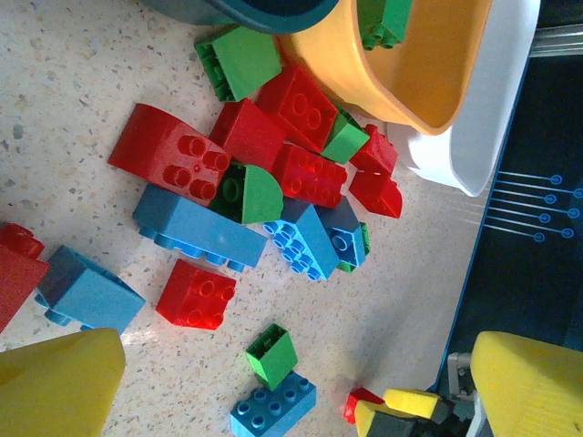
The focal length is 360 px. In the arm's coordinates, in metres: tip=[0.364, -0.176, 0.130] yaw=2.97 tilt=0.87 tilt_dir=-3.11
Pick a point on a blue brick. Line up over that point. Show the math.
Blue brick: at (170, 220)
Where the gripper would land: (109, 240)
Error right in the picture ≈ 0.016 m
Error up in the picture ≈ 0.013 m
Picture right, in the arm's axes = (cos(yaw), sin(yaw)) = (cos(2.97), sin(2.97)) = (-0.985, 0.171)
Picture up, in the arm's axes = (-sin(yaw), cos(yaw)) = (-0.171, -0.985)
Move = error right × picture right + error up × picture up = 0.016 × (-0.985, 0.171) + 0.013 × (-0.171, -0.985) = (-0.018, -0.010) m
Target = tip + move = (0.364, -0.176) + (-0.018, -0.010) = (0.346, -0.186) m
Distance to move = √((-0.018)² + (-0.010)²) = 0.021 m
Lined up already (within 0.02 m)? 0.021 ≥ 0.02, so no
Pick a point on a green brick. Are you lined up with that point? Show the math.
Green brick: at (240, 58)
Where the gripper would land: (109, 240)
Error right in the picture ≈ 0.071 m
Error up in the picture ≈ 0.083 m
Picture right, in the arm's axes = (cos(yaw), sin(yaw)) = (cos(2.97), sin(2.97)) = (-0.985, 0.171)
Picture up, in the arm's axes = (-sin(yaw), cos(yaw)) = (-0.171, -0.985)
Move = error right × picture right + error up × picture up = 0.071 × (-0.985, 0.171) + 0.083 × (-0.171, -0.985) = (-0.084, -0.070) m
Target = tip + move = (0.364, -0.176) + (-0.084, -0.070) = (0.280, -0.246) m
Distance to move = √((-0.084)² + (-0.070)²) = 0.109 m
Lined up (within 0.02 m)? 0.109 ≥ 0.02, so no
